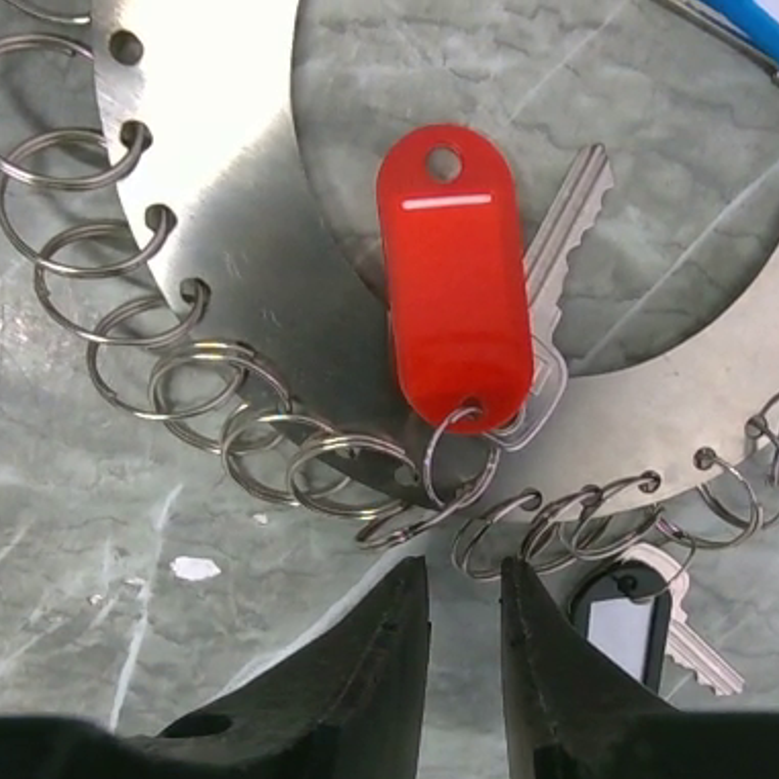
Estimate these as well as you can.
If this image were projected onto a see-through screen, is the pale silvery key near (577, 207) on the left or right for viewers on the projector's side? right
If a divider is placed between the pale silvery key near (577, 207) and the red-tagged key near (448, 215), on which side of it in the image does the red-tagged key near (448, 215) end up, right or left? left
